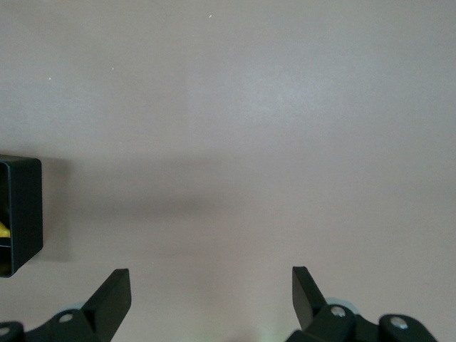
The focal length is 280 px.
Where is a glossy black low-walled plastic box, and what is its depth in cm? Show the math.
Pixel: (21, 197)
Edges: (21, 157), (21, 266)
Span in pixels = 266 - 157 = 109 px
Physical span: about 22.7 cm
Distance = focal length * physical span / span in pixels = 280 * 22.7 / 109 = 58.3 cm
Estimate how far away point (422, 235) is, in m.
0.624
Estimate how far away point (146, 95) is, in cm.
58.7
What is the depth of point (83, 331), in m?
0.096
